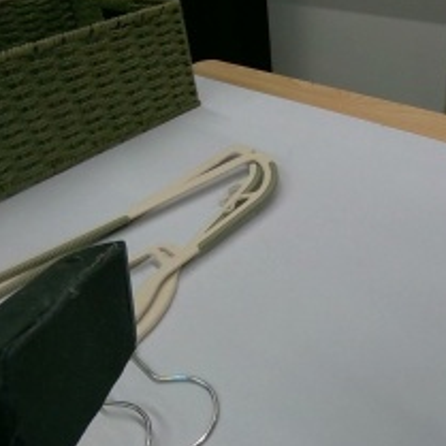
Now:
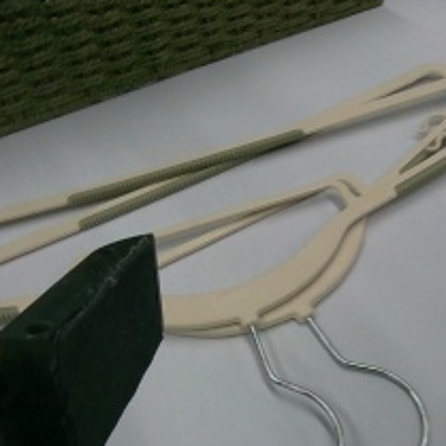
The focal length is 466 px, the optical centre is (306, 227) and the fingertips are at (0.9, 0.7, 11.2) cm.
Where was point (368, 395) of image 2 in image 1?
[176, 398]
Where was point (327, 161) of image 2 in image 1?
[149, 236]
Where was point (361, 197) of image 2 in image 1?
[174, 257]
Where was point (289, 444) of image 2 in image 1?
[114, 445]
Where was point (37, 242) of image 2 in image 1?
out of view
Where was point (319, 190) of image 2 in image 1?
[142, 259]
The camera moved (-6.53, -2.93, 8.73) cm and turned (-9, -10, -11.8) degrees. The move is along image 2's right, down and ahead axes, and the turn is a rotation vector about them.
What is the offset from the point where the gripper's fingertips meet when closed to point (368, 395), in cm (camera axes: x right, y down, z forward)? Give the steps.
In image 1: (176, 398)
Lens distortion: small
Corrected for the turn = (176, 398) rotated by (9, 10, 11.8) degrees = (241, 295)
Disparity in x = 241 − 368 = -127 px
Pixels from centre = 241 − 306 = -65 px
Depth = (focal length × move right − pixels from centre × move ahead) / disparity = (466 × (-6.53) − (-65) × 8.73) / (-127) = (-3042.98 − (-567.45)) / (-127) = -2475.53 / (-127) = 19.5 cm
Right of the camera = (x − centre x) × depth / focal length = (368 − 306) × 19.5 / 466 = 2.6 cm
Down from the camera = (y − centre y) × depth / focal length = (395 − 227) × 19.5 / 466 = 7.0 cm
From the fingertips = (right, down, depth) − fingertips = (2.6, 7.0, 19.5) − (0.9, 0.7, 11.2) = (1.7, 6.3, 8.3) cm
Between the fingers? no
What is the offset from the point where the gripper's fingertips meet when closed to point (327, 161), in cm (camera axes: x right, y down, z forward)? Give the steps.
In image 1: (149, 236)
Lens distortion: small
Corrected for the turn = (149, 236) rotated by (9, 10, 11.8) degrees = (242, 141)
Disparity in x = 242 − 327 = -85 px
Pixels from centre = 242 − 306 = -64 px
Depth = (focal length × move right − pixels from centre × move ahead) / disparity = (466 × (-6.53) − (-64) × 8.73) / (-85) = (-3042.98 − (-558.72)) / (-85) = -2484.26 / (-85) = 29.2 cm
Right of the camera = (x − centre x) × depth / focal length = (327 − 306) × 29.2 / 466 = 1.3 cm
Down from the camera = (y − centre y) × depth / focal length = (161 − 227) × 29.2 / 466 = -4.1 cm
From the fingertips = (right, down, depth) − fingertips = (1.3, -4.1, 29.2) − (0.9, 0.7, 11.2) = (0.4, -4.8, 18.0) cm
Between the fingers? no
